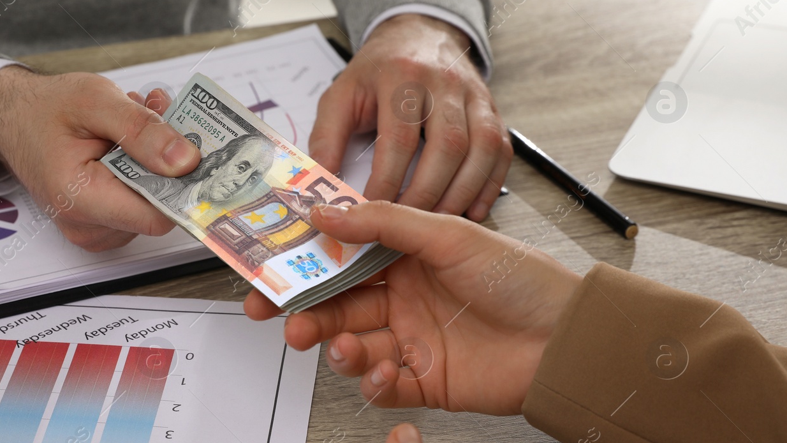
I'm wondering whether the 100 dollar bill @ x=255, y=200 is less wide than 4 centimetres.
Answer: No.
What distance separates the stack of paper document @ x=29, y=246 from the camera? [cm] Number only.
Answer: 57.5
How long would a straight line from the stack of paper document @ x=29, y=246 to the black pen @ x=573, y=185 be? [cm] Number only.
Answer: 34.2
